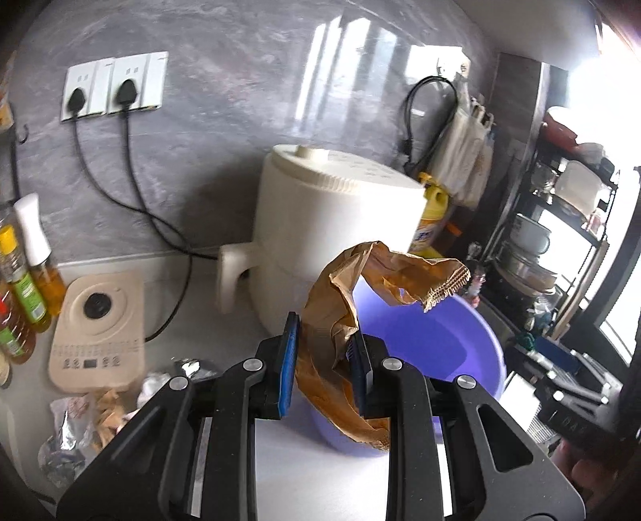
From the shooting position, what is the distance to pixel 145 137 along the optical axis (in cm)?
26.4

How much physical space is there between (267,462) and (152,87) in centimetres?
49.5

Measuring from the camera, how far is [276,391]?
6.9 cm

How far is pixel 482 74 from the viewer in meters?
0.47

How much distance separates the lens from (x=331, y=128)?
40.8cm

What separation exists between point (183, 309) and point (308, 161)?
30.1 cm

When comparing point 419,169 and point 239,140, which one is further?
point 419,169

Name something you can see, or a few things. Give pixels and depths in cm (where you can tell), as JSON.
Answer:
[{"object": "crumpled brown paper bag", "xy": [341, 317], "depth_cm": 10.9}, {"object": "purple bucket", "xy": [453, 341], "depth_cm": 25.8}, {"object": "beige cooker plate", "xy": [96, 333]}]

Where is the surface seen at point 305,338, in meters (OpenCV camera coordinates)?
(-0.007, 0.040, 0.117)

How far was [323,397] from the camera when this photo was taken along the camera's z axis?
0.11m

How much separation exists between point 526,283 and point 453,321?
0.44m

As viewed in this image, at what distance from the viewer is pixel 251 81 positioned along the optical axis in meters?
0.30

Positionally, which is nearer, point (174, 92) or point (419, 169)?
point (174, 92)

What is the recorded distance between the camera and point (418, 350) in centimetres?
29.9

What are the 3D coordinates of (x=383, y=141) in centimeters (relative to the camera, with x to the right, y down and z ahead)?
(13.6, -24.9, 47.4)

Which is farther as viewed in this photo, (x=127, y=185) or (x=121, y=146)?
(x=127, y=185)

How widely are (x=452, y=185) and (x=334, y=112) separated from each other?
358 mm

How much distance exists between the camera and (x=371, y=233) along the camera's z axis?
0.26m
